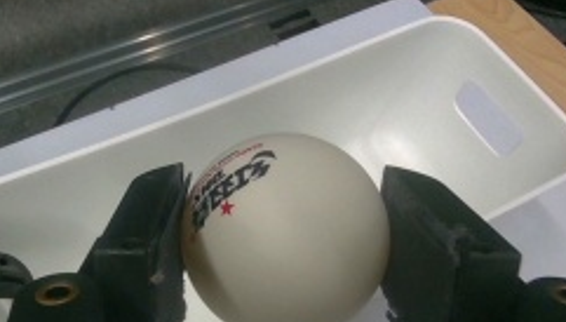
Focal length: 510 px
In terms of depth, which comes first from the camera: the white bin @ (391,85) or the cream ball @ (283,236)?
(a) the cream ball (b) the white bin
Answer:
a
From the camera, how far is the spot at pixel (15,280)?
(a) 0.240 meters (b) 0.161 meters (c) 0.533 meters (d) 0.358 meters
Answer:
b
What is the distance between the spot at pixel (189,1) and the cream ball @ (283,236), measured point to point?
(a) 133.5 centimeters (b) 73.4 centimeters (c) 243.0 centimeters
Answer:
a
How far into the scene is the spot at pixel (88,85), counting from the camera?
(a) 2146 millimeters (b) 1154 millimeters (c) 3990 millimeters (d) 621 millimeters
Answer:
b
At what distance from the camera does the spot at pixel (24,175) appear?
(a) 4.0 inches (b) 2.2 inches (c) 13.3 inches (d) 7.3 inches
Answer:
d
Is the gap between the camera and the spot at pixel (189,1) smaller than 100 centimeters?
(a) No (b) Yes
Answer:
a
